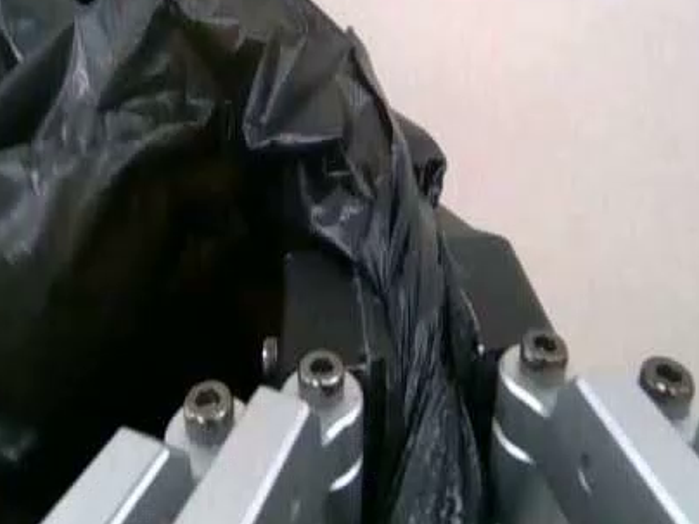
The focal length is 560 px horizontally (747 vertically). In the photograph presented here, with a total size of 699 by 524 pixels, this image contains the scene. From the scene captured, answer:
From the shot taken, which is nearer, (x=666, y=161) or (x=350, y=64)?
(x=350, y=64)

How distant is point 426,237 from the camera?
0.357 feet

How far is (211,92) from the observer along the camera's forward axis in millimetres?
116

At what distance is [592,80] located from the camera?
0.40 metres

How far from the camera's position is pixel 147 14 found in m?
0.12

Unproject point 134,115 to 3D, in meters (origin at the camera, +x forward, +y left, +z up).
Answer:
(0.115, 0.046, 0.023)

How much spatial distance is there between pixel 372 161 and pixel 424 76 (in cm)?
30.5

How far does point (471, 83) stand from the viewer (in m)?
0.40

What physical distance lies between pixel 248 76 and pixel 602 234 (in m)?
0.39

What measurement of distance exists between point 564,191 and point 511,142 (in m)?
0.05

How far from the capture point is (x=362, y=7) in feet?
1.26

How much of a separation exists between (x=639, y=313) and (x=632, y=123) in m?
0.12

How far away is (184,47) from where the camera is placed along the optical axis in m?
0.12

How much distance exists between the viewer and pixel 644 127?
40.9 cm

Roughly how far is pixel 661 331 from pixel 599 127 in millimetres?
145

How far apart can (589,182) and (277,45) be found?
1.195ft

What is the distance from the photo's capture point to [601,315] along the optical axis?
18.14 inches

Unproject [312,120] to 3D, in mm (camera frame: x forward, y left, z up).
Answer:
(108, 8, 21)

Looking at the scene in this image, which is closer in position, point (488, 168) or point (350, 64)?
point (350, 64)

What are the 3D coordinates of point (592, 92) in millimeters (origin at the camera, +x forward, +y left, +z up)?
(401, -170, 90)

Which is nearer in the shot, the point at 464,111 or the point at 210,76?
the point at 210,76
